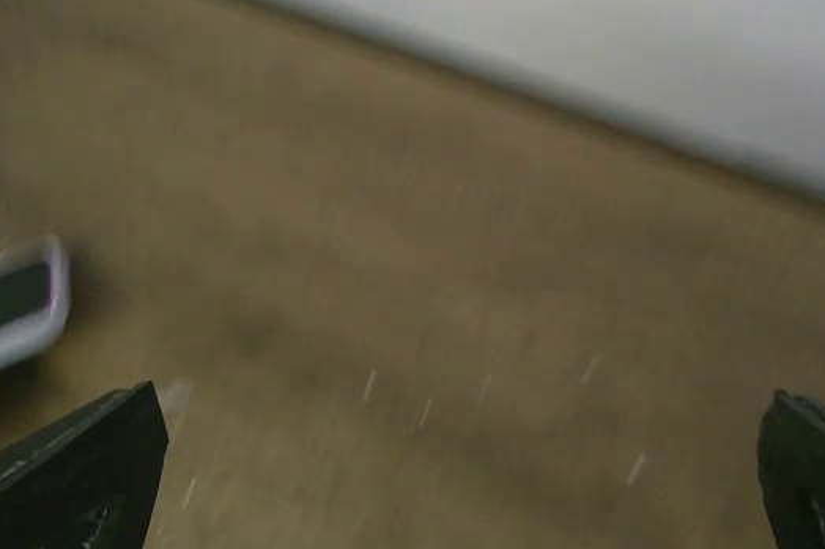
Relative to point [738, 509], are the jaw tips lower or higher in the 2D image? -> Higher.
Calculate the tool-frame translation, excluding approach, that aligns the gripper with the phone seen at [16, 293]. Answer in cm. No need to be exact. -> Left: 25 cm, down: 11 cm.
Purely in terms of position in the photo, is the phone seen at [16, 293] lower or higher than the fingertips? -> Higher.
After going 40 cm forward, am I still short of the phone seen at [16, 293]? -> No.
